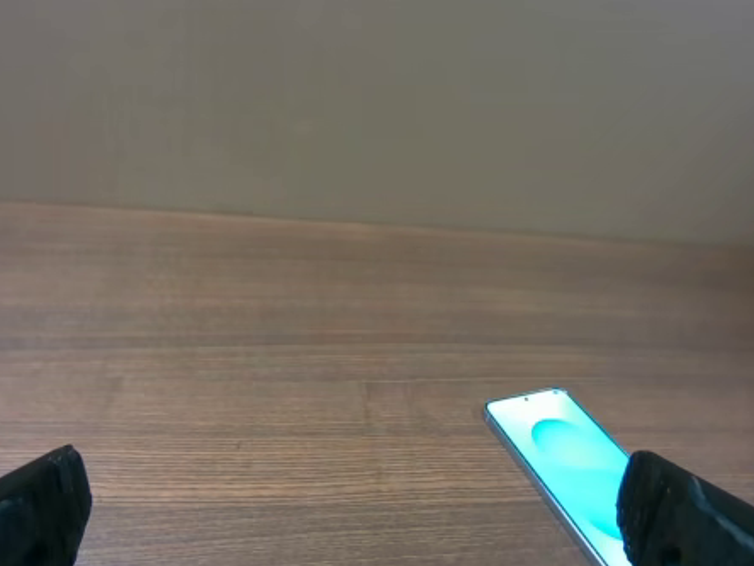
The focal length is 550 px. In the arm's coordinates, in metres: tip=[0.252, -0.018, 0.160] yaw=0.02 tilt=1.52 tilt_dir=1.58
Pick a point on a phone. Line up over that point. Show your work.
Phone: at (562, 449)
Going straight down, the gripper lands: below the image
Error right in the image ≈ 0.150 m
Error up in the image ≈ 0.186 m
Image right, in the arm's axes = (cos(yaw), sin(yaw)) = (cos(0.02), sin(0.02)) = (1.000, 0.020)
Image up, in the arm's axes = (-sin(yaw), cos(yaw)) = (-0.020, 1.000)
Move = error right × image right + error up × image up = 0.150 × (1.000, 0.020) + 0.186 × (-0.020, 1.000) = (0.146, 0.189) m
New position = tip + move = (0.252, -0.018) + (0.146, 0.189) = (0.398, 0.171) m
Distance to move = √(0.146² + 0.189²) = 0.239 m
Lined up to begin with (within 0.02 m)? 0.239 ≥ 0.02, so no
